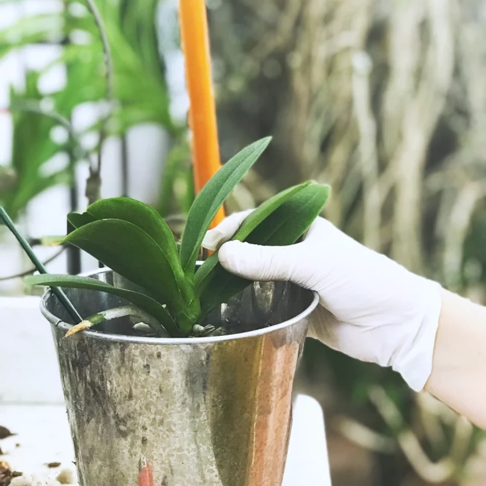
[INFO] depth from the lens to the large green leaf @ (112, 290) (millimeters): 431
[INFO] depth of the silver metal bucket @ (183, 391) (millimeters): 412
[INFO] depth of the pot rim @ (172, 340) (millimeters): 400
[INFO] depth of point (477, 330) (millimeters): 629
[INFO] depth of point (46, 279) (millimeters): 410
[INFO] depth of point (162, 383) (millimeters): 410
